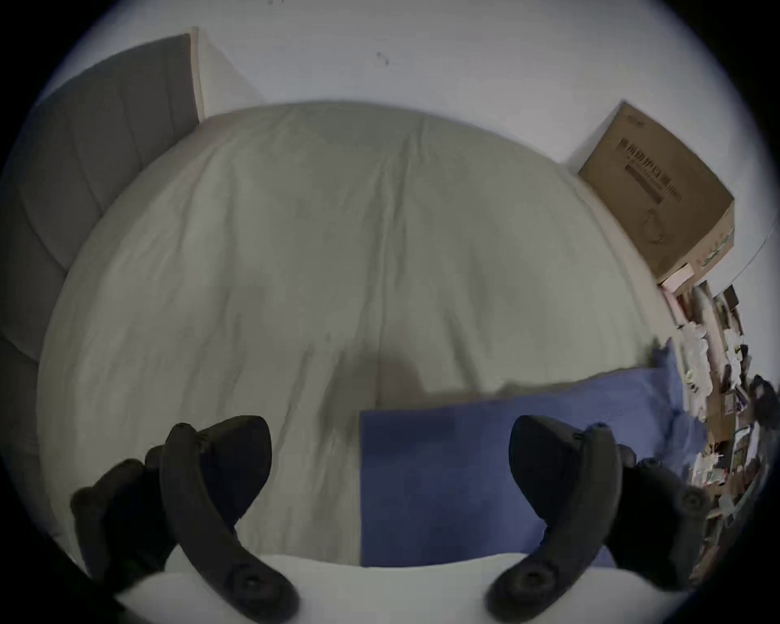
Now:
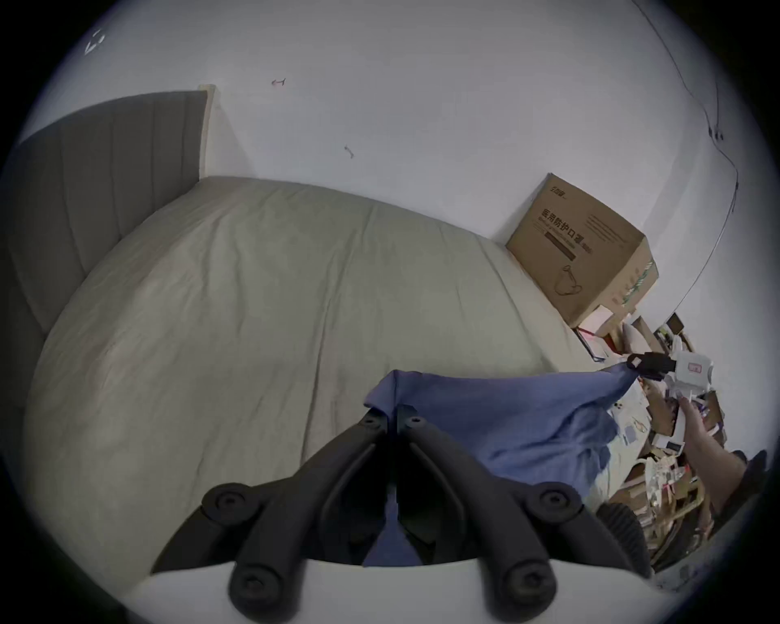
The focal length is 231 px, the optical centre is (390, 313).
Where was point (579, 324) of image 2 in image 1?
[664, 281]
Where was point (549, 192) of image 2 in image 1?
[626, 121]
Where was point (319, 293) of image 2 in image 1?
[368, 228]
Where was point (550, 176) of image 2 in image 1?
[624, 103]
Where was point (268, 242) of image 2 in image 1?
[278, 163]
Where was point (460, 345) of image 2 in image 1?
[583, 313]
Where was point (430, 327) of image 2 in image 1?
[546, 282]
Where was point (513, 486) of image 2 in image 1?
on the gripper
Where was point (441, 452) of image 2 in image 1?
on the gripper
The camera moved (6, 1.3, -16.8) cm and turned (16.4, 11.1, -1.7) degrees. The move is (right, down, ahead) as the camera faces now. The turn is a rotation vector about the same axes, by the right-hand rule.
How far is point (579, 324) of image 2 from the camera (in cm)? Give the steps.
Same point in image 1: (664, 281)
Lens distortion: too large to triangulate
Depth ≈ 75.4 cm
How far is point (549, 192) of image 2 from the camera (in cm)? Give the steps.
Same point in image 1: (626, 121)
Lens distortion: too large to triangulate
Depth ≈ 87.4 cm
